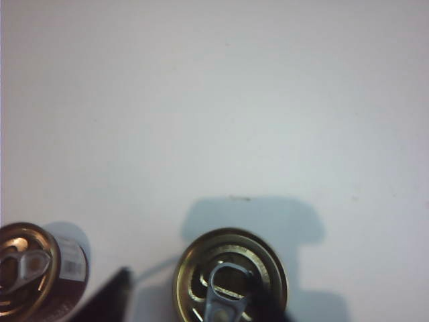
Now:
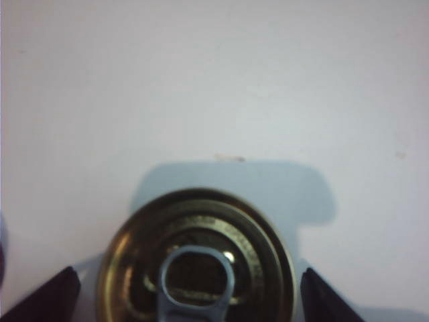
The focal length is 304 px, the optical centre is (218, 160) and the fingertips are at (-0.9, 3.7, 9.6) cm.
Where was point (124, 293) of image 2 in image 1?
[188, 283]
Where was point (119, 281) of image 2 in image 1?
[186, 275]
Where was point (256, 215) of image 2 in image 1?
[270, 250]
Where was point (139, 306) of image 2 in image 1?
[196, 293]
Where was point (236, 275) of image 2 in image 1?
[255, 284]
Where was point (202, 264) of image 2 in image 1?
[235, 275]
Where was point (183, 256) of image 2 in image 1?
[224, 268]
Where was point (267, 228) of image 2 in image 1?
[276, 258]
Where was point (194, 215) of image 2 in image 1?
[235, 244]
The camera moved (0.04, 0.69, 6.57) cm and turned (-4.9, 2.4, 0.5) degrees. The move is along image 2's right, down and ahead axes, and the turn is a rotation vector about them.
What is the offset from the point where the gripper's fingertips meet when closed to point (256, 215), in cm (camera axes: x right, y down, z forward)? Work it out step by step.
Same point in image 1: (270, 250)
Lens distortion: small
With the camera's turn undone = (270, 250) rotated by (4.9, -2.4, -0.5) degrees = (257, 222)
Shift in y = 222 - 215 = 7 px, too small to triangulate
Estimated depth ≈ 8.8 cm
Right of the camera = (x - centre x) * depth / focal length = (256 - 218) * 8.8 / 304 = 1.1 cm
Down from the camera = (y - centre y) * depth / focal length = (215 - 160) * 8.8 / 304 = 1.6 cm
From the fingertips = (right, down, depth) - fingertips = (1.1, 1.6, 8.8) - (-0.9, 3.7, 9.6) = (2.0, -2.1, -0.8) cm
Would the fingertips close on that exact spot? no
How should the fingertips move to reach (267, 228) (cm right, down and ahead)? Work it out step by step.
Same point in image 1: (276, 258)
Lens distortion: small
With the camera's turn undone = (276, 258) rotated by (4.9, -2.4, -0.5) degrees = (262, 229)
Shift in x = 262 - 267 = -5 px, too small to triangulate
Estimated depth ≈ 8.7 cm
Right of the camera = (x - centre x) * depth / focal length = (267 - 218) * 8.7 / 304 = 1.4 cm
Down from the camera = (y - centre y) * depth / focal length = (228 - 160) * 8.7 / 304 = 1.9 cm
From the fingertips = (right, down, depth) - fingertips = (1.4, 1.9, 8.7) - (-0.9, 3.7, 9.6) = (2.3, -1.8, -0.9) cm
Would the fingertips close on that exact spot? no
